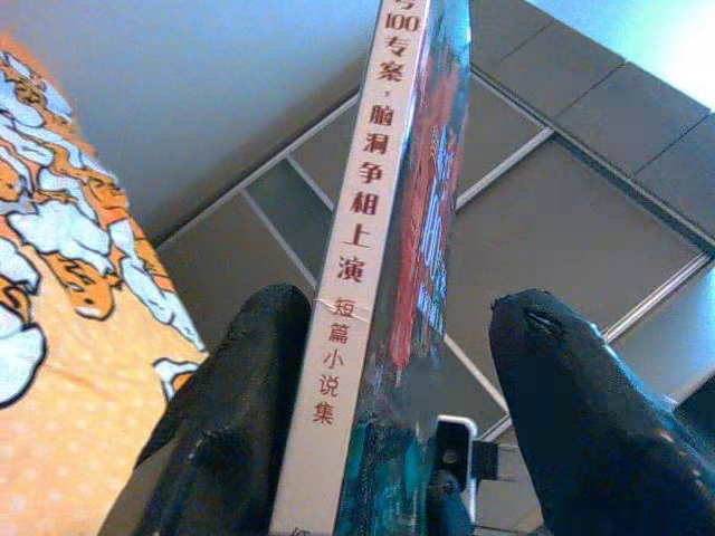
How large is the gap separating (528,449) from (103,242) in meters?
0.814

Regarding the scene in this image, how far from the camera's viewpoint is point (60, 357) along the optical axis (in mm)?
470

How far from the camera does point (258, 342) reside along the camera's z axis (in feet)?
0.242

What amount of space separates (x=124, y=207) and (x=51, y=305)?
48.2cm

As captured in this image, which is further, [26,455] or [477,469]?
[26,455]

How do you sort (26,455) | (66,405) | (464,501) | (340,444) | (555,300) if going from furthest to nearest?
(66,405) > (26,455) > (464,501) > (555,300) > (340,444)

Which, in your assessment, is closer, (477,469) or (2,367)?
(477,469)

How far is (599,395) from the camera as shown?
6.4 centimetres

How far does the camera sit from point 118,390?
0.516 meters

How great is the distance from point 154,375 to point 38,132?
56.6 cm

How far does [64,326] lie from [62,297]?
5.3cm

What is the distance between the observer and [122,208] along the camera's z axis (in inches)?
36.63

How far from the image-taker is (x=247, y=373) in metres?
0.068

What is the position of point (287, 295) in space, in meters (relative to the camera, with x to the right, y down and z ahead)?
(-0.014, 0.005, 0.087)

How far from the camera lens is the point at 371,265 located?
2.88 inches

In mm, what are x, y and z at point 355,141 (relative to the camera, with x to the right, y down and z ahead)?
(-1, -22, 79)

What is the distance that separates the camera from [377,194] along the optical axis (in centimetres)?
7.6

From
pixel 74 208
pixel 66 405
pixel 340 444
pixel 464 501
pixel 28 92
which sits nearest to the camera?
pixel 340 444

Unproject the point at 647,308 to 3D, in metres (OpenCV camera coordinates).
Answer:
(0.866, 0.115, 1.392)

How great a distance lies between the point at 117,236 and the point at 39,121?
30.5 centimetres

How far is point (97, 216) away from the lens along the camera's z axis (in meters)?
0.805

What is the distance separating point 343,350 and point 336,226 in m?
0.020

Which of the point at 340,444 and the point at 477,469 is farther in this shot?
the point at 477,469
